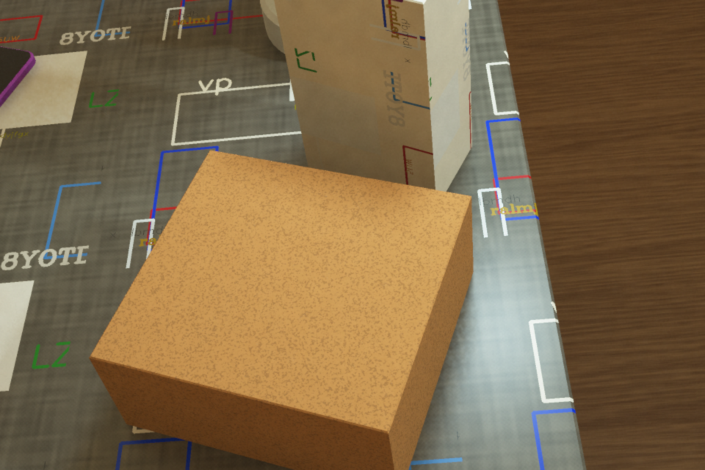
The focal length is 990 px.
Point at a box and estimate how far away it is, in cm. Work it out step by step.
Position in the image: (292, 315)
Endpoints: (141, 267), (447, 350)
Span in the image = √((447 − 141)² + (350 − 267)²) = 317 px
True span ≈ 18.3 cm
Distance = focal length × true span ÷ span in the image = 990 × 18.3 ÷ 317 = 57.2 cm
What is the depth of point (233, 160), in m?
0.62
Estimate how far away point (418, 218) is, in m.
0.57
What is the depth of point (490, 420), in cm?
56.4
